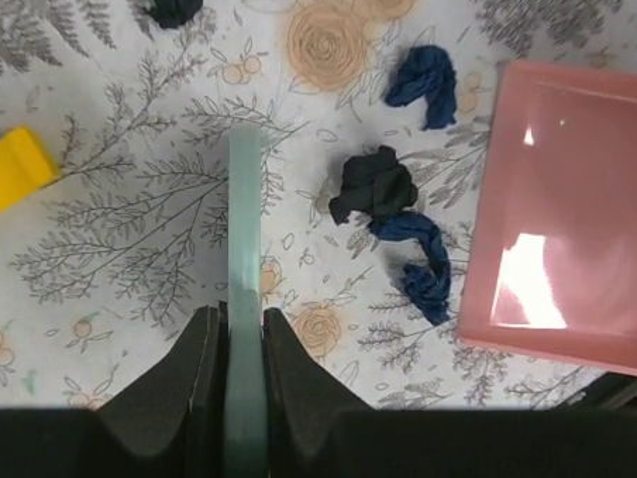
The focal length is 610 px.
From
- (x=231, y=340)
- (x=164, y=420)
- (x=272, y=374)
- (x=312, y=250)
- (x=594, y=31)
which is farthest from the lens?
(x=594, y=31)

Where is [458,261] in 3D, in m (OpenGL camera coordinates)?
(0.072, -0.012, -0.327)

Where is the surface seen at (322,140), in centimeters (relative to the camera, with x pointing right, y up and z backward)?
(0.1, 4.8, -29.9)

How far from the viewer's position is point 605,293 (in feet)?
1.14

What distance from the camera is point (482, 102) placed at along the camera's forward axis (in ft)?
1.05

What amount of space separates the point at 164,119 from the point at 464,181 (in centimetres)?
15.5

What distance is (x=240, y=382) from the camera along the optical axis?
111 mm

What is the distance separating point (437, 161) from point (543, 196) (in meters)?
0.06

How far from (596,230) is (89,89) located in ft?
0.89

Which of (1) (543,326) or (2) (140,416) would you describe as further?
(1) (543,326)

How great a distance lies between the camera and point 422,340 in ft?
1.07

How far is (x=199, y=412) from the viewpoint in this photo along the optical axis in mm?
80

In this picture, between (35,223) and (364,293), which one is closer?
(35,223)

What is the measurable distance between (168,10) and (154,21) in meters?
0.01

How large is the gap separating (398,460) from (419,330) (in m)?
0.30

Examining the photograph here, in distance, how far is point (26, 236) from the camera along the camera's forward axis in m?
0.27

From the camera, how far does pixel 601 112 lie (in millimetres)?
331

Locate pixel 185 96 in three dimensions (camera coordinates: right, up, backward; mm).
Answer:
(-63, 67, -279)

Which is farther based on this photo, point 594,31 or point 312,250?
point 594,31

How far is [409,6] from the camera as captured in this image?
30.2cm

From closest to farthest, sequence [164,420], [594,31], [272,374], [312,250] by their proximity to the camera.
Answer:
[164,420] → [272,374] → [312,250] → [594,31]

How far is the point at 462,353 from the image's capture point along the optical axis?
335mm

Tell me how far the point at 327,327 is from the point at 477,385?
0.09 meters
